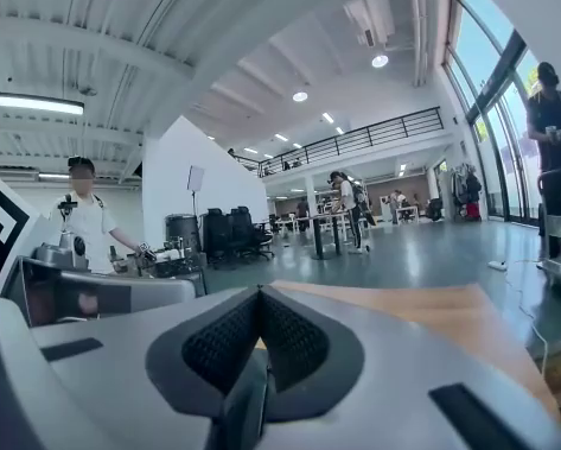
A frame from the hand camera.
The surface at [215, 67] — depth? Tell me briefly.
It's 1.28 m away.
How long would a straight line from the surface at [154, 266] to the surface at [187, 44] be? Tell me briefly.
~2.17 m
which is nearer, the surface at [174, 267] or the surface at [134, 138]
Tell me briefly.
Looks like the surface at [174, 267].
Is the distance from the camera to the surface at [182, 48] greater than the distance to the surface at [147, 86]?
nope
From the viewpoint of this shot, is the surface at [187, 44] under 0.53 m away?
nope
